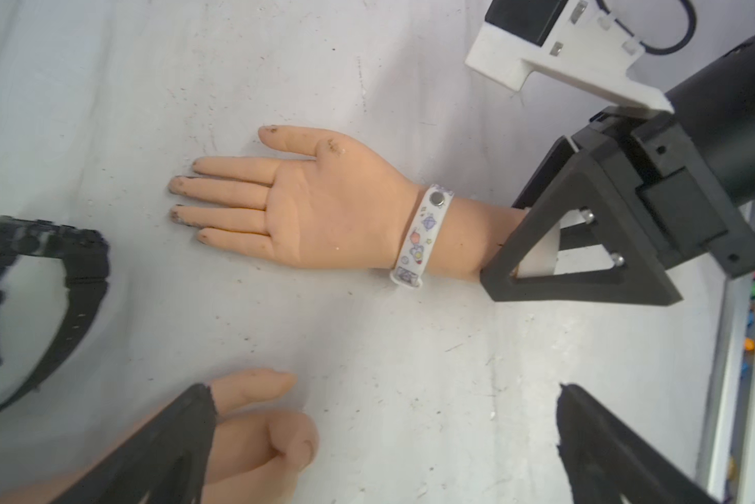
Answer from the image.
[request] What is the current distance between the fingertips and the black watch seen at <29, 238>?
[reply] 22.7 centimetres
